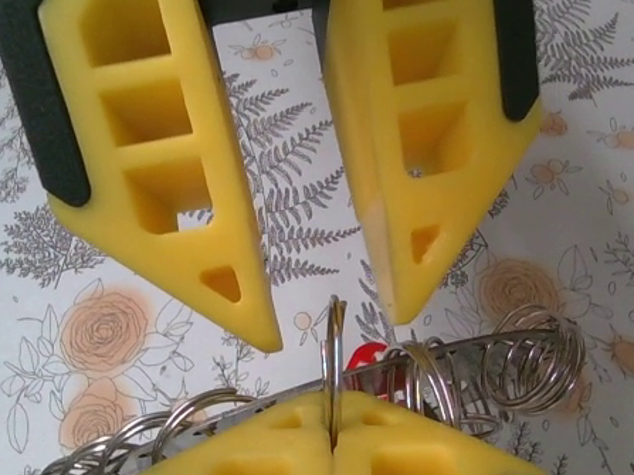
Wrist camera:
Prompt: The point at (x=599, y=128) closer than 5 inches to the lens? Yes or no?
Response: no

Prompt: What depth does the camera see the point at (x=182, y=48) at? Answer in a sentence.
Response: That's 2.9 inches.

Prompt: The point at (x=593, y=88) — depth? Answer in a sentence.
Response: It's roughly 13.2 inches from the lens.

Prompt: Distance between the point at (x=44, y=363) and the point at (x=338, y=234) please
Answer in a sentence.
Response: It comes to 5.8 inches.

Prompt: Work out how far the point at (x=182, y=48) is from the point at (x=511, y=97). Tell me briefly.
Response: Estimated: 1.9 inches.

